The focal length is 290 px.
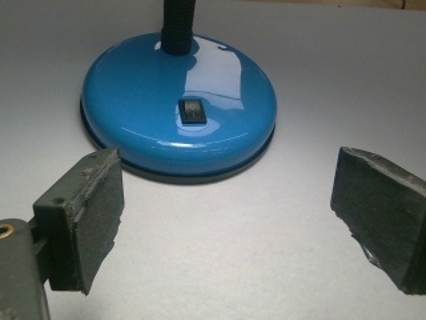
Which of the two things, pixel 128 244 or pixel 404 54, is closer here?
pixel 128 244

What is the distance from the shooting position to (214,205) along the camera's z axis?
17.3 cm

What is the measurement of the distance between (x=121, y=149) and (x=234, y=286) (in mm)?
99

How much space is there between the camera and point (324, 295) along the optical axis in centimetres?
15.0

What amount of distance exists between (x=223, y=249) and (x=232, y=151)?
0.059 m

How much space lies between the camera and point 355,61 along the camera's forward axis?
31.3 centimetres

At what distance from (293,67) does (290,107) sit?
2.47 inches

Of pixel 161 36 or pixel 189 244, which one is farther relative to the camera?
pixel 161 36

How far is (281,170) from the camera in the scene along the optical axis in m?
0.200

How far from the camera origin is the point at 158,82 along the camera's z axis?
0.198 metres

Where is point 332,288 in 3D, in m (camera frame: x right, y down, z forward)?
(0.062, 0.067, 0.153)

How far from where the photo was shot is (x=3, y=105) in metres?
0.194

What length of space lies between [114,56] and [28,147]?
0.087 meters

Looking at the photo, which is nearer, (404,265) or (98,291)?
(404,265)

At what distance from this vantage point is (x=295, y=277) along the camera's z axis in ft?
0.504

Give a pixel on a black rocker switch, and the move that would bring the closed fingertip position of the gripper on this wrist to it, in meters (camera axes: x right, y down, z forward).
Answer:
[192, 112], offset (-0.017, -0.032, 0.070)

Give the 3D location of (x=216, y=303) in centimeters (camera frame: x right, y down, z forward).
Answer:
(0.1, 6.9, 13.9)

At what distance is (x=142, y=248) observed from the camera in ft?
0.489
